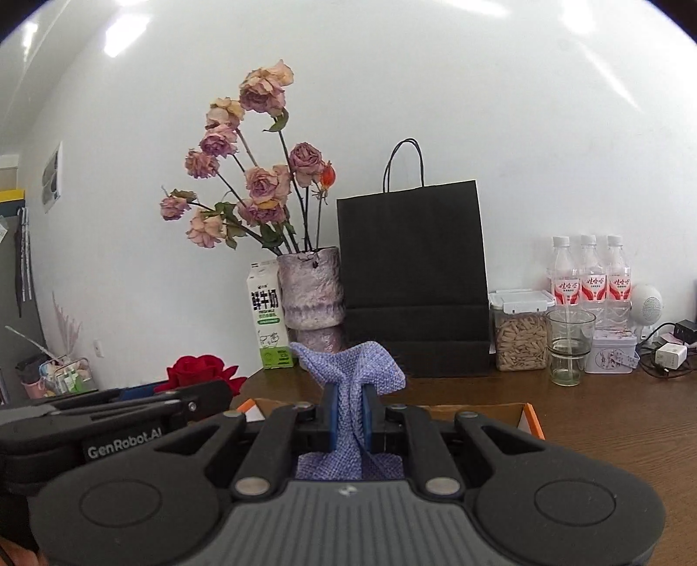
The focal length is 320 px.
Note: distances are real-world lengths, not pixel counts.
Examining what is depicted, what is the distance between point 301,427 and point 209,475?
0.037 meters

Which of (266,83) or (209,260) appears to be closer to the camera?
(266,83)

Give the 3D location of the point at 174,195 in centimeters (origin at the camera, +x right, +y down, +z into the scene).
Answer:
(-35.8, -24.5, 56.4)

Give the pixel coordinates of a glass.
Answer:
(569, 346)

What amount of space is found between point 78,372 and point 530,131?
6.366 feet

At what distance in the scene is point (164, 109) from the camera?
2.471 ft

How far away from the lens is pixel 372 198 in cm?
53.4

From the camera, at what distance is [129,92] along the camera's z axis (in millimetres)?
794

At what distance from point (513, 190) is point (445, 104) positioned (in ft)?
0.708

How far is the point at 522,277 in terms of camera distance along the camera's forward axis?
557mm

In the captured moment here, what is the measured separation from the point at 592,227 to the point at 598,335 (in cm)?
21.4

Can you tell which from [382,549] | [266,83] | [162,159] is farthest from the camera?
[162,159]

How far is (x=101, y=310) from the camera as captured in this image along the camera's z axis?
3.647 feet

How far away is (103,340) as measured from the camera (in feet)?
3.824

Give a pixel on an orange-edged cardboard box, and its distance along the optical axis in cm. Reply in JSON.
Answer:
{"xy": [529, 414], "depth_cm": 26.6}

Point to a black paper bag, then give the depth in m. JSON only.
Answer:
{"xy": [414, 283], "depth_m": 0.532}

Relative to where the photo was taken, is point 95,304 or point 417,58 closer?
point 417,58

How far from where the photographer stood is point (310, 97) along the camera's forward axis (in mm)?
606

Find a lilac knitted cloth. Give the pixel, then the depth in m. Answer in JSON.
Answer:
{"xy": [353, 370], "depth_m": 0.151}

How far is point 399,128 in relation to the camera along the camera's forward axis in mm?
565

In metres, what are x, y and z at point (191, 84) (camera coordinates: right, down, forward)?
(-0.469, -0.686, 0.698)
